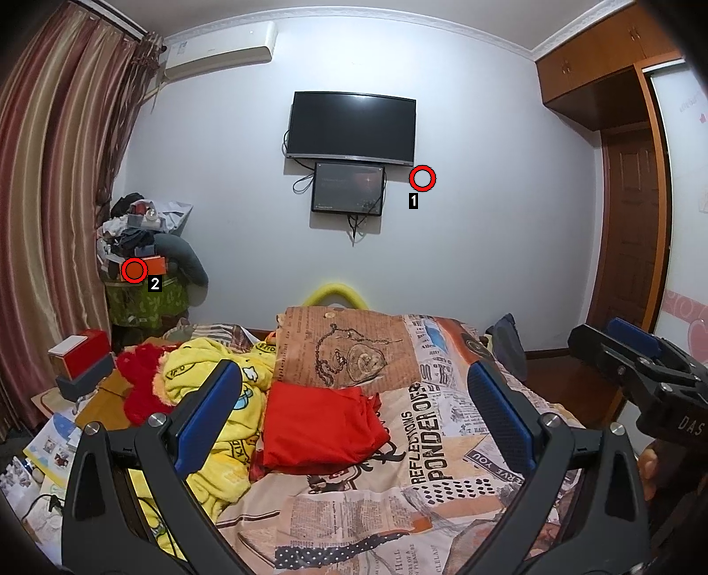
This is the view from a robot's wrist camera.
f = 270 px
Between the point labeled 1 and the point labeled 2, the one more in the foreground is the point labeled 2.
